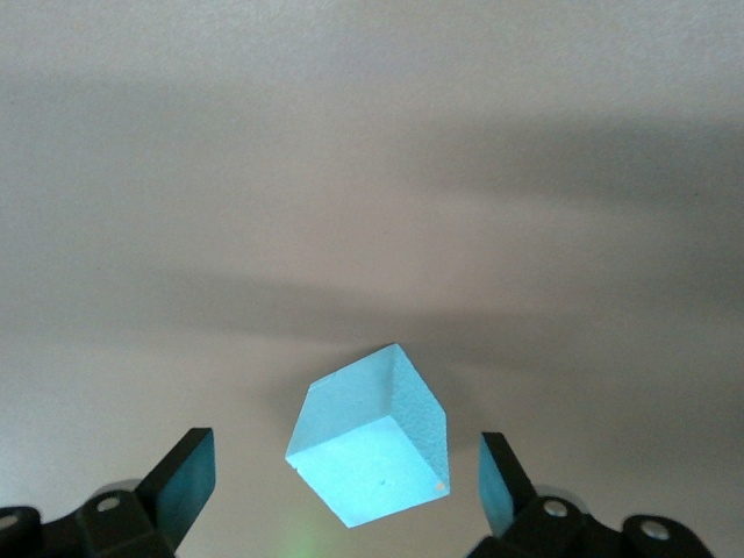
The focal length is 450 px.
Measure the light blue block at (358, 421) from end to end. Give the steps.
Real span ≈ 7.8 cm
Edges: (334, 372), (401, 510)
Apparent span = sqrt((401 - 334)^2 + (510 - 372)^2) = 153 px
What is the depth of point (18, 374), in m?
0.29
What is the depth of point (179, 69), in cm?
20.1
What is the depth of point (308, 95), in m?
0.20
